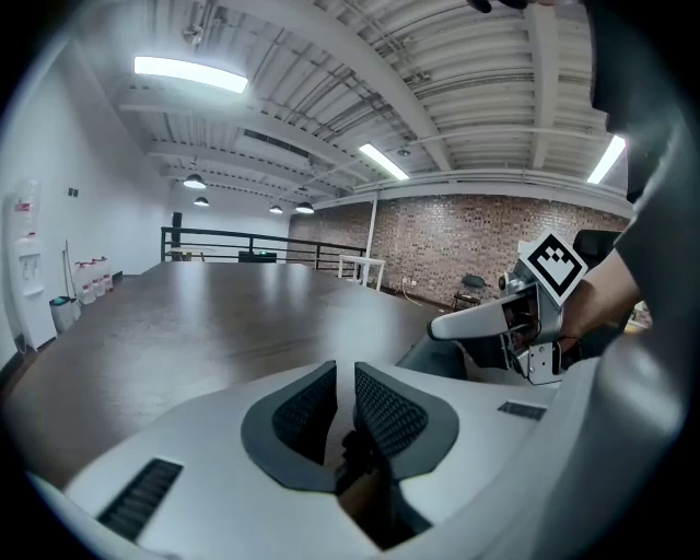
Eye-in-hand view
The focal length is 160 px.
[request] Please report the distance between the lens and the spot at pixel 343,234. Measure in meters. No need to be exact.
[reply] 5.4 m
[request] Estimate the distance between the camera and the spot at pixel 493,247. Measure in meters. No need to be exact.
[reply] 2.6 m
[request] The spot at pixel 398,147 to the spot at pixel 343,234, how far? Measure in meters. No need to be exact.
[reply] 3.2 m
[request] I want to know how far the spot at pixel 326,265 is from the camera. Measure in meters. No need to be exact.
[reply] 5.3 m
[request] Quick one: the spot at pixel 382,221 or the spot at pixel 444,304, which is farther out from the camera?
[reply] The spot at pixel 382,221
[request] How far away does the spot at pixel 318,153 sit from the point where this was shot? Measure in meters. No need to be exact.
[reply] 2.9 m
